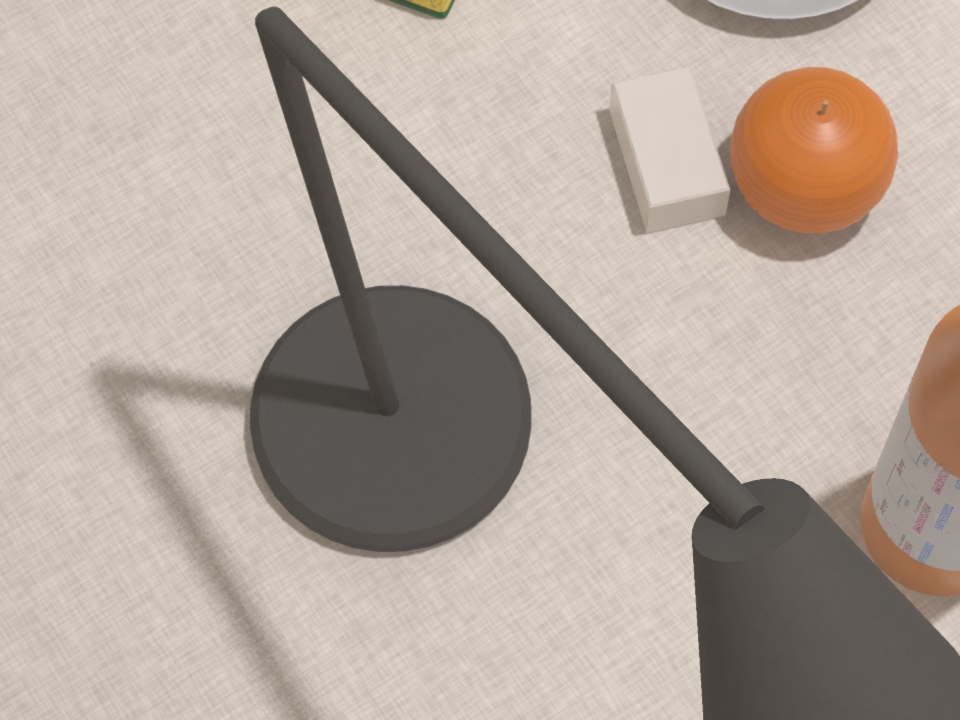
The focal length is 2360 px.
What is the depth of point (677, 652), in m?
1.133
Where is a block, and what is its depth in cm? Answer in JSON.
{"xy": [669, 149], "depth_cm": 120.6}
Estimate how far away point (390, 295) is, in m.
1.190
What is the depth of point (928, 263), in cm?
121.4
